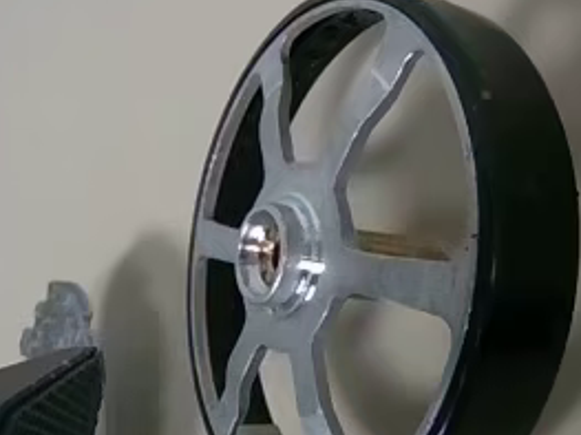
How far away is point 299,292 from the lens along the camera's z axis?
0.129 meters

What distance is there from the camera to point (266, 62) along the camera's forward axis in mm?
151

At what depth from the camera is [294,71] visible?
147mm

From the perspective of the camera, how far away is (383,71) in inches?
4.79

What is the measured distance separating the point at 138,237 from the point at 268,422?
128mm

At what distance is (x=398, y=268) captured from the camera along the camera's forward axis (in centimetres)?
11.2

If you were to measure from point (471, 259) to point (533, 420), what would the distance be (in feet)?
0.078

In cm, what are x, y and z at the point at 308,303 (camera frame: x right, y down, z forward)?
(0.3, 1.3, 12.9)

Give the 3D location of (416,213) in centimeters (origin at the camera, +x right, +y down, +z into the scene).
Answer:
(2.2, -0.1, 15.3)

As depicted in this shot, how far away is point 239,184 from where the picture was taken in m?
0.161

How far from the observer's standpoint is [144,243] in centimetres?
26.2

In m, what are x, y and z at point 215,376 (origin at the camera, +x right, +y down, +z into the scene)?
(-0.014, 0.029, 0.159)

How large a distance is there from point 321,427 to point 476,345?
0.033 meters

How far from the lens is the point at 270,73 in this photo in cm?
14.9

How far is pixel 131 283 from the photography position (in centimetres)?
26.8
